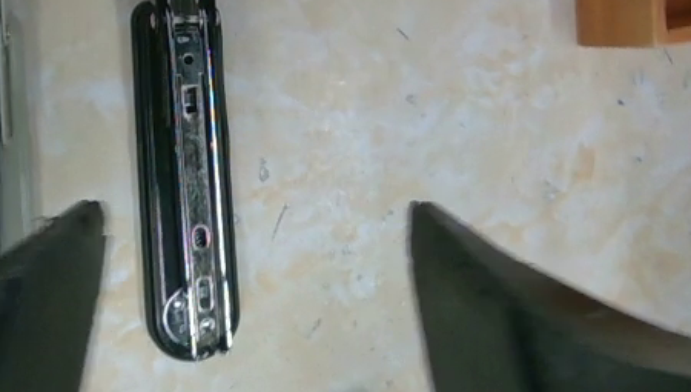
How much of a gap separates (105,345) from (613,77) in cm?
28.6

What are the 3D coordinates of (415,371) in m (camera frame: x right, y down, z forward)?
(0.034, 0.088, 0.353)

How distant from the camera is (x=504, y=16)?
32.9cm

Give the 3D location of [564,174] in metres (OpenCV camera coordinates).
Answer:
(0.112, -0.012, 0.362)

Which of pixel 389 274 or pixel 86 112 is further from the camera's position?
pixel 389 274

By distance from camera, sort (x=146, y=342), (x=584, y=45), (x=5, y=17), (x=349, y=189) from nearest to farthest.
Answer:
(x=5, y=17) < (x=146, y=342) < (x=349, y=189) < (x=584, y=45)

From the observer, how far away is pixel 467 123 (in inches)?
13.14

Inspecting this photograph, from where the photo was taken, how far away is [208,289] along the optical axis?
27.6 cm

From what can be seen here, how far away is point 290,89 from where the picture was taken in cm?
29.5

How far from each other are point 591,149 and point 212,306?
0.215m

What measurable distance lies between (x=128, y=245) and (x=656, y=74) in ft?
0.942

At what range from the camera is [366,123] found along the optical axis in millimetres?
313

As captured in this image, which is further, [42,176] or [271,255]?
[271,255]

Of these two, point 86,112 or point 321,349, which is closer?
point 86,112

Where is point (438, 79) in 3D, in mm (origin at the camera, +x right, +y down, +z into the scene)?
(43, -56, 323)

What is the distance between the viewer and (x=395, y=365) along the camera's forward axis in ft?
1.140

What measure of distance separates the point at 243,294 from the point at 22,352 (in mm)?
216

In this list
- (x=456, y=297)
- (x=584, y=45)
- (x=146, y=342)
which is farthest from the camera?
(x=584, y=45)

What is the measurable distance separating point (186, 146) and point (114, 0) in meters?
0.069

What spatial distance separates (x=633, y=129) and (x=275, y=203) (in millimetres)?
201

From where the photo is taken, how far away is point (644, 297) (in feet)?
1.316

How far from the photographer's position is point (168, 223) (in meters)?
0.267

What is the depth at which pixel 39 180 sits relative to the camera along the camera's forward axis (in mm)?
262
